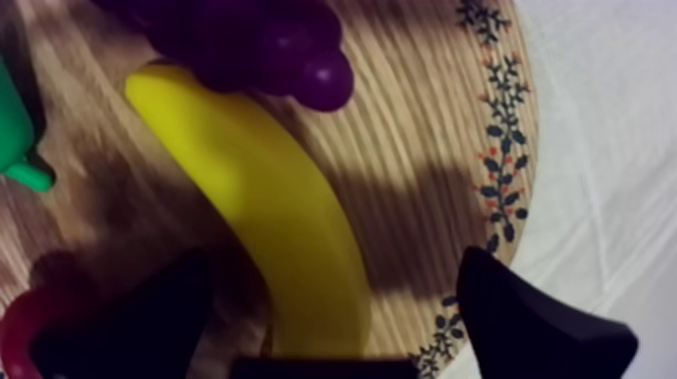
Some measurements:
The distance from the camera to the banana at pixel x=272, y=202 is ten centimetres.
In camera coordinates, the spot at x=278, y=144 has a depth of ten centimetres.
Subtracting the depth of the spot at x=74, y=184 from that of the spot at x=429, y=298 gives four centimetres.
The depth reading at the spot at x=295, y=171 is ten centimetres.
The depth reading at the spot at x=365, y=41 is thirteen centimetres.
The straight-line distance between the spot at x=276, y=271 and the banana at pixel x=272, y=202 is two centimetres.
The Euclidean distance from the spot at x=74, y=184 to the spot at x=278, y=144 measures eight centimetres.
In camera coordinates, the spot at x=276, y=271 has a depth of ten centimetres.
